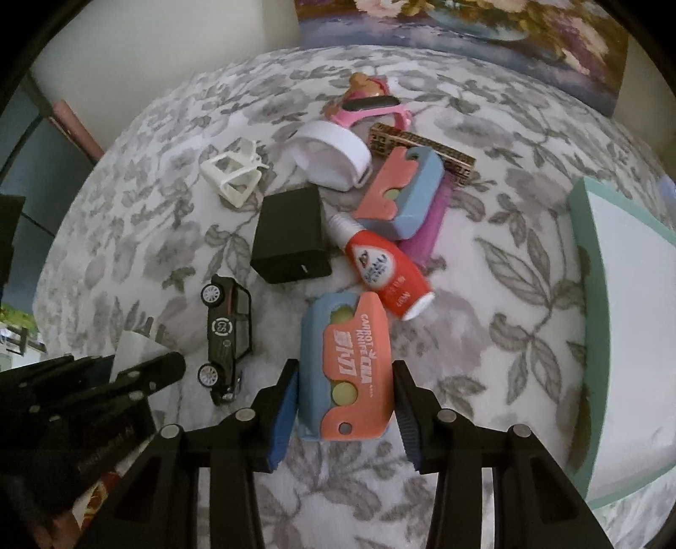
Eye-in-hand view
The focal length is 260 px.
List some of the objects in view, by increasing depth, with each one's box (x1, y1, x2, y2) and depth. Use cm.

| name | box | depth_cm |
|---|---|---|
| red glue bottle | [328, 213, 434, 321] | 12.8 |
| black toy car | [198, 274, 252, 405] | 13.1 |
| black box | [251, 185, 332, 284] | 13.6 |
| pink toy watch | [330, 95, 412, 131] | 14.1 |
| purple plastic object | [398, 171, 456, 268] | 14.5 |
| brown patterned harmonica | [368, 122, 476, 185] | 16.6 |
| white plastic ring | [286, 121, 372, 192] | 17.4 |
| white plastic frame | [200, 138, 269, 208] | 20.3 |

